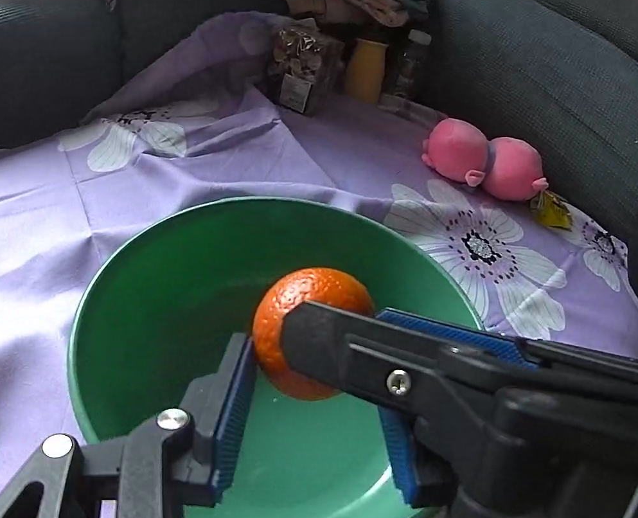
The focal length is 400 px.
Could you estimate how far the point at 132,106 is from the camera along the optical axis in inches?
17.85

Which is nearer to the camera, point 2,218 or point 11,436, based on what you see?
point 11,436

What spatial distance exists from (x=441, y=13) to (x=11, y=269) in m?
0.78

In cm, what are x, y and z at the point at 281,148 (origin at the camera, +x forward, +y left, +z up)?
(41.3, 4.0, 11.9)

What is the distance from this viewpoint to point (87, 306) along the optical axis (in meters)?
0.16

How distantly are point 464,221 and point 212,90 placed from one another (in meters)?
0.38

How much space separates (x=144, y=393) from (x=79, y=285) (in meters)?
0.12

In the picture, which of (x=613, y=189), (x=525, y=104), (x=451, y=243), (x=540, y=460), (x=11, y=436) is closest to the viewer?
(x=540, y=460)

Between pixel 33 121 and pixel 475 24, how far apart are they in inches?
28.77

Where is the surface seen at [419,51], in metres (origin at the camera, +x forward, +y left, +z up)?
(0.591, -0.173, 0.354)

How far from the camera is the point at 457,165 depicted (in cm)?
47.4

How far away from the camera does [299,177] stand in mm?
390

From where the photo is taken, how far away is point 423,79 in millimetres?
632

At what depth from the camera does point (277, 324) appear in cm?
11.0

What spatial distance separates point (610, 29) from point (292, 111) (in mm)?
633

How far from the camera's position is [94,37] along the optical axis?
40.2 cm

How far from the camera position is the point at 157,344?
0.20m

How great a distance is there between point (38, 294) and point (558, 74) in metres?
0.75

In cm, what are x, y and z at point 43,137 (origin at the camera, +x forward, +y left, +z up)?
(40.0, 35.6, 15.3)

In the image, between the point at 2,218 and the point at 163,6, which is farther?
the point at 163,6

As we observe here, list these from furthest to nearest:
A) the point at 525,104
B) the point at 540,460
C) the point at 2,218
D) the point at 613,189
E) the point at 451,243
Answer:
the point at 525,104 > the point at 613,189 > the point at 451,243 > the point at 2,218 > the point at 540,460

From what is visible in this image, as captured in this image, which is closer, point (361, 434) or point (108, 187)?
point (361, 434)

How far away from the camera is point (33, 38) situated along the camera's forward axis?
1.121 ft
